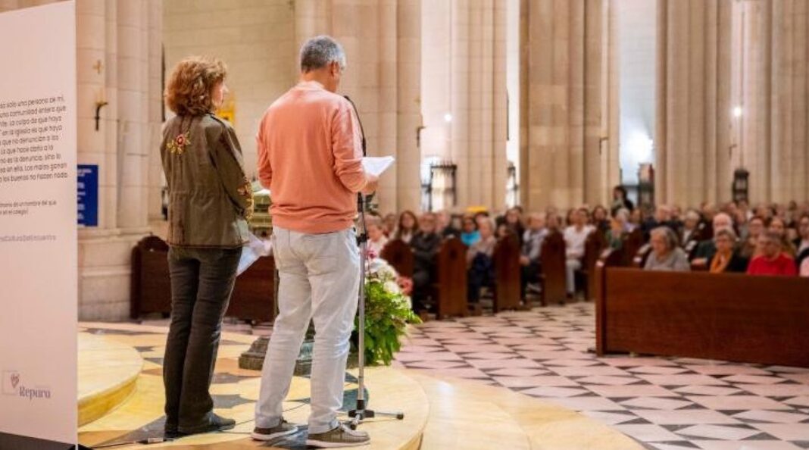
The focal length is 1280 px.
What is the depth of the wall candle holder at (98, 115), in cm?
1435.9
